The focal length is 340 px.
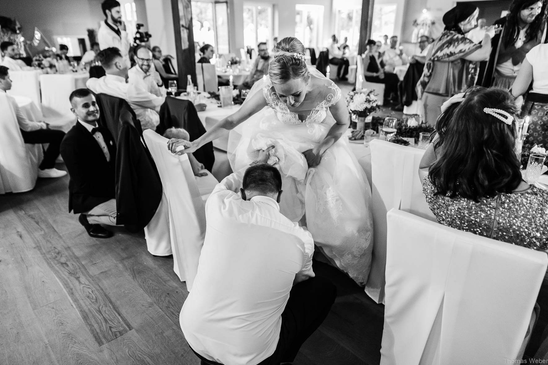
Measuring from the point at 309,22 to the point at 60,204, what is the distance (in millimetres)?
6428

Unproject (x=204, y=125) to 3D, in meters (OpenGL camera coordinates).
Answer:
(-0.63, 0.51, -3.11)

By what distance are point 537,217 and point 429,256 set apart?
36 cm

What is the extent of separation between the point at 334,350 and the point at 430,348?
52 centimetres

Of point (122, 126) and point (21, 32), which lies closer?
point (122, 126)

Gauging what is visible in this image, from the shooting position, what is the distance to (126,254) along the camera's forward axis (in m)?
2.37

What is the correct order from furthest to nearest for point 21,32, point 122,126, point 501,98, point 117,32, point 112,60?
point 21,32
point 117,32
point 112,60
point 122,126
point 501,98

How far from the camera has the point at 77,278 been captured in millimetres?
2111

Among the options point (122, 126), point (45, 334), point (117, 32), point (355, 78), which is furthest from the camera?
point (355, 78)

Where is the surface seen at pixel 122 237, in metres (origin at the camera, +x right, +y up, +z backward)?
(-1.15, -0.41, -2.59)

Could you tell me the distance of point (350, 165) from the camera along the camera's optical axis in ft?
5.97

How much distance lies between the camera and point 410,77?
576 centimetres

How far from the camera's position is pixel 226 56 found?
261 inches

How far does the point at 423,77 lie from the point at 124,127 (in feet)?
9.82

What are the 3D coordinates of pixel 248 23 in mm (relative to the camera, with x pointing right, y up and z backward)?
(-525, 3323, -7173)

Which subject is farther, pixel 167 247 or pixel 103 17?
pixel 103 17

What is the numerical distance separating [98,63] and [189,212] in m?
4.02

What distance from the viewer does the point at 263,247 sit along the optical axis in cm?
100

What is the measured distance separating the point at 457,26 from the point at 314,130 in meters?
2.07

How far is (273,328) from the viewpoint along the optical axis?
1141 millimetres

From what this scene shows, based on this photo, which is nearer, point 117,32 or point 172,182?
point 172,182

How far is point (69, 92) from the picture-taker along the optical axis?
4291 millimetres

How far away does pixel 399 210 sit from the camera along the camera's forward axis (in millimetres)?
1064
